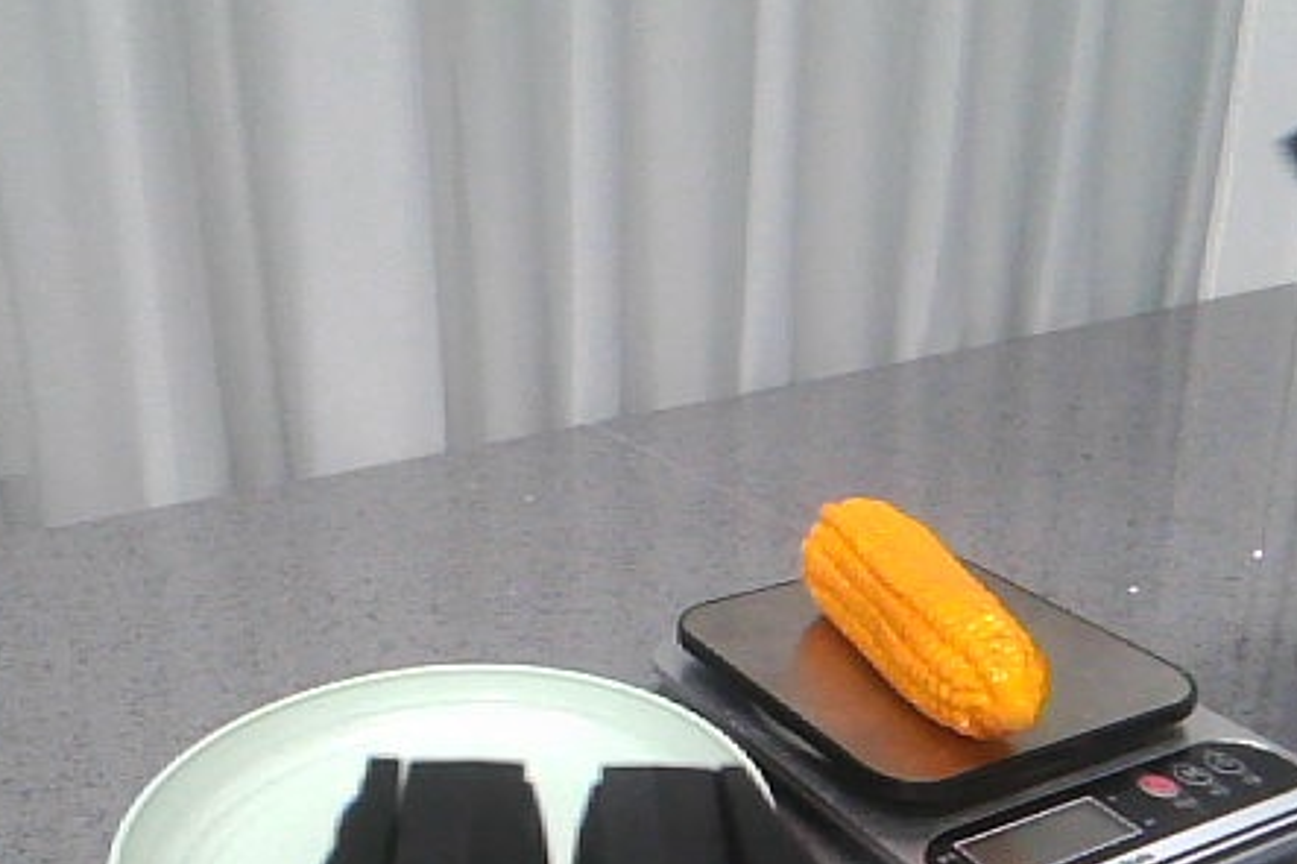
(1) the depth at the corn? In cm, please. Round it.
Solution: 48
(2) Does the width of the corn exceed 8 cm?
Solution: No
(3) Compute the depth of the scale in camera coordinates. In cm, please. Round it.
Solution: 43
